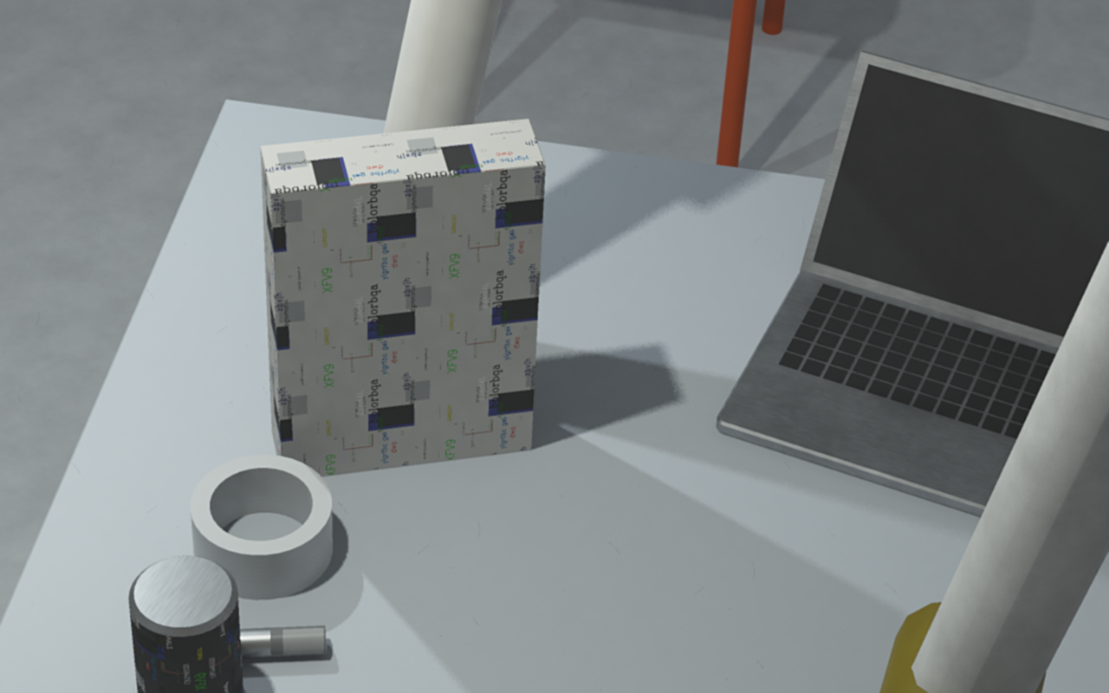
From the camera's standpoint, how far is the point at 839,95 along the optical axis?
3469 millimetres

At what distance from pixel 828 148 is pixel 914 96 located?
47.56 inches

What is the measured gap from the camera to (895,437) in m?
2.073

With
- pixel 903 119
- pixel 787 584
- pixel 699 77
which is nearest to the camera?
pixel 787 584

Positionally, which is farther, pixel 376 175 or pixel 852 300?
pixel 852 300

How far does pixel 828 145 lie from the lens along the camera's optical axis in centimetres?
338.6

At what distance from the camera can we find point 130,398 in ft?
6.846

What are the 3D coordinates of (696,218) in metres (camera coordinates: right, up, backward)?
(0.123, 0.111, -2.286)

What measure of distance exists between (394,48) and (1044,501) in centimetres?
209.0

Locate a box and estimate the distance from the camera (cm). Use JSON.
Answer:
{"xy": [403, 294], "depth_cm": 192.4}

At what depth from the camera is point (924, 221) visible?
2185 mm

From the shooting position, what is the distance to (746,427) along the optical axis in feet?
6.805

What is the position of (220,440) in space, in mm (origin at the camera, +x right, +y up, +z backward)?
(-261, -74, -2055)

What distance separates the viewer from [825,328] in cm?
216.5

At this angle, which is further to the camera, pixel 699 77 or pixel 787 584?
pixel 699 77

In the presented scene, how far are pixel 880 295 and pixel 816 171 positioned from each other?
3.805 feet

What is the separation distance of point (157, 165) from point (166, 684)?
1.586m

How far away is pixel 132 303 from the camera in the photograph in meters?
3.100
